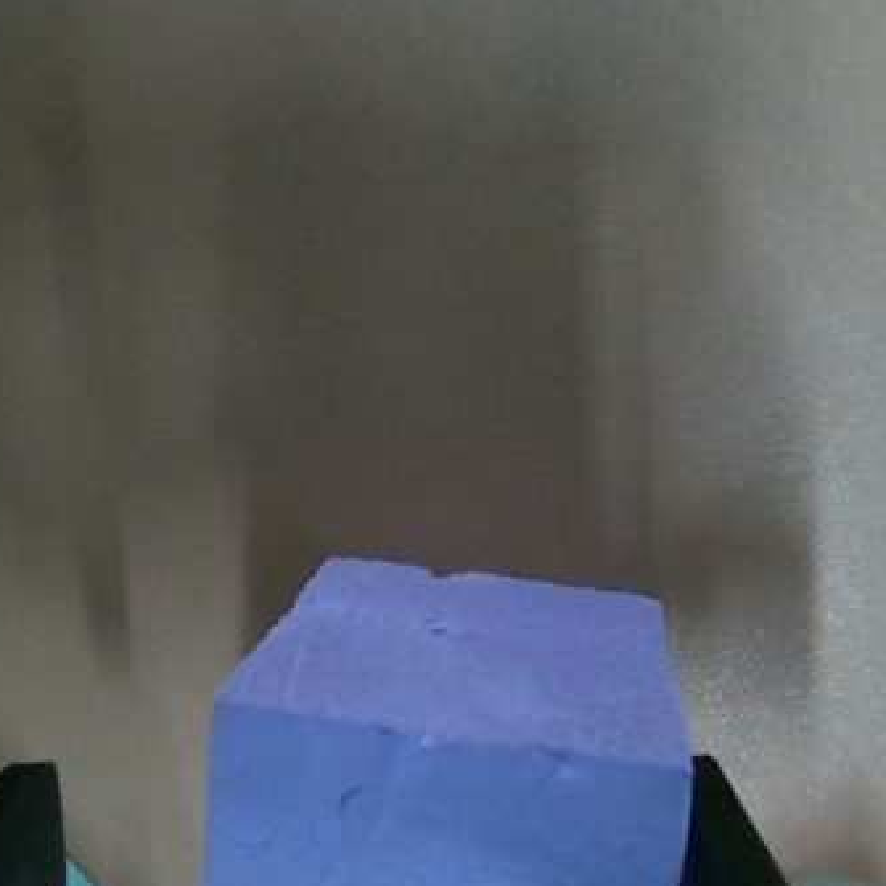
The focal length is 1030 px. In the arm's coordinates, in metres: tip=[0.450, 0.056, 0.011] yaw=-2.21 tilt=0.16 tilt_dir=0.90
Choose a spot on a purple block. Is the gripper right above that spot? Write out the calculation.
Purple block: pixel (453, 755)
Spot straight below the gripper: (365, 773)
Error right in the picture ≈ 0.020 m
Error up in the picture ≈ 0.025 m
Picture right, in the arm's axes = (cos(yaw), sin(yaw)) = (cos(-2.21), sin(-2.21)) = (-0.597, -0.803)
Picture up, in the arm's axes = (-sin(yaw), cos(yaw)) = (0.803, -0.597)
Move = error right × picture right + error up × picture up = 0.020 × (-0.597, -0.803) + 0.025 × (0.803, -0.597) = (0.008, -0.031) m
Target = tip + move = (0.450, 0.056) + (0.008, -0.031) = (0.458, 0.025) m
Length of the move = √(0.008² + (-0.031)²) = 0.032 m
Lined up (within 0.02 m)? 0.032 ≥ 0.02, so no
